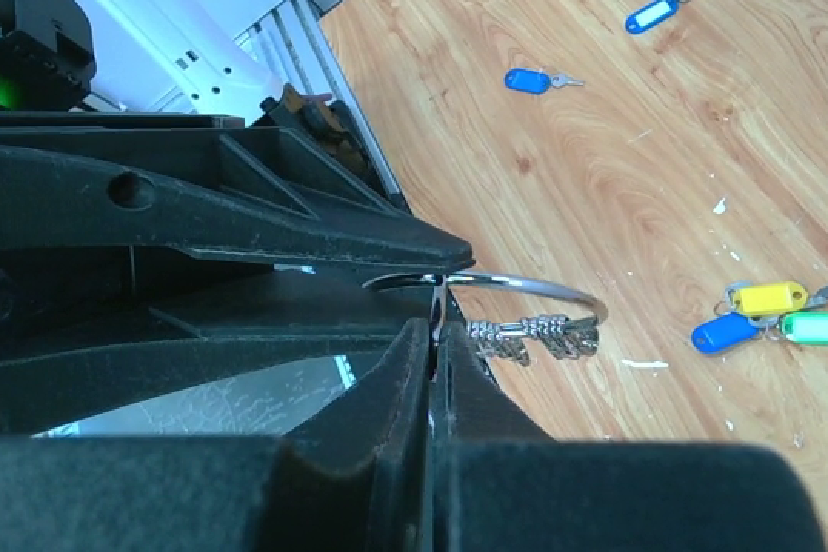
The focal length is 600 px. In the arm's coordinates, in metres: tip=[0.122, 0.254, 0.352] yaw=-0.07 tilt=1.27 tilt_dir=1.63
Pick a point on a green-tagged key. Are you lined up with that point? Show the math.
Green-tagged key: pixel (813, 329)
Going straight down, the gripper lands at: (629, 439)
Offset right in the image ≈ 0.134 m
Offset up in the image ≈ 0.068 m
Image right, in the arm's axes = (cos(yaw), sin(yaw)) = (cos(-0.07), sin(-0.07)) = (0.998, -0.070)
Image up, in the arm's axes = (-sin(yaw), cos(yaw)) = (0.070, 0.998)
Move = offset right · image right + offset up · image up = 0.134 · (0.998, -0.070) + 0.068 · (0.070, 0.998) = (0.138, 0.058) m
New position = tip + move = (0.122, 0.254) + (0.138, 0.058) = (0.260, 0.312) m
Distance to move = √(0.138² + 0.058²) = 0.150 m
Lined up (within 0.02 m)? 0.150 ≥ 0.02, so no
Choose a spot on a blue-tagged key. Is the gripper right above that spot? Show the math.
Blue-tagged key: pixel (714, 337)
Going straight down, the gripper lands at: (629, 439)
Offset right in the image ≈ 0.069 m
Offset up in the image ≈ 0.068 m
Image right, in the arm's axes = (cos(yaw), sin(yaw)) = (cos(-0.07), sin(-0.07)) = (0.998, -0.070)
Image up, in the arm's axes = (-sin(yaw), cos(yaw)) = (0.070, 0.998)
Move = offset right · image right + offset up · image up = 0.069 · (0.998, -0.070) + 0.068 · (0.070, 0.998) = (0.074, 0.063) m
New position = tip + move = (0.122, 0.254) + (0.074, 0.063) = (0.196, 0.317) m
Distance to move = √(0.074² + 0.063²) = 0.097 m
Lined up (within 0.02 m)? 0.097 ≥ 0.02, so no
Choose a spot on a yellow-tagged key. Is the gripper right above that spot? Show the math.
Yellow-tagged key: pixel (779, 299)
Going straight down, the gripper lands at: (629, 439)
Offset right in the image ≈ 0.116 m
Offset up in the image ≈ 0.091 m
Image right, in the arm's axes = (cos(yaw), sin(yaw)) = (cos(-0.07), sin(-0.07)) = (0.998, -0.070)
Image up, in the arm's axes = (-sin(yaw), cos(yaw)) = (0.070, 0.998)
Move = offset right · image right + offset up · image up = 0.116 · (0.998, -0.070) + 0.091 · (0.070, 0.998) = (0.122, 0.083) m
New position = tip + move = (0.122, 0.254) + (0.122, 0.083) = (0.244, 0.337) m
Distance to move = √(0.122² + 0.083²) = 0.148 m
Lined up (within 0.02 m)? 0.148 ≥ 0.02, so no
